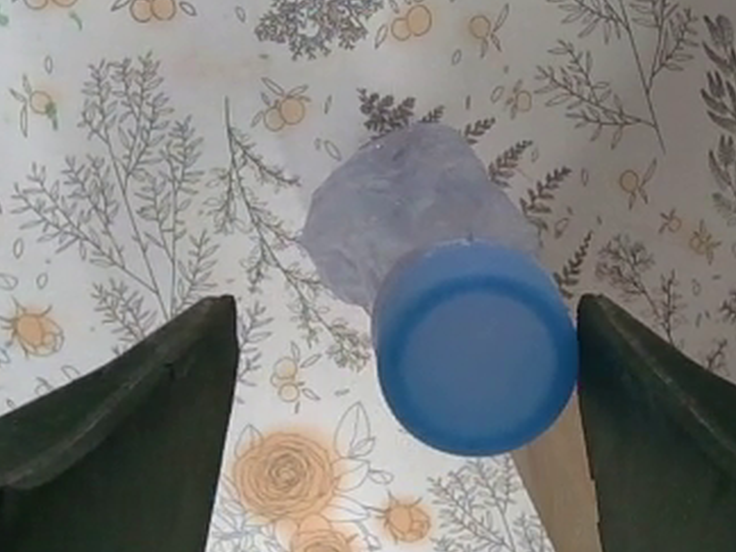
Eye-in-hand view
From the hand's current position, the blue cap is to the right.
The side offset from the fingertips to the bottle near (466, 303) works out to 1.0 centimetres right.
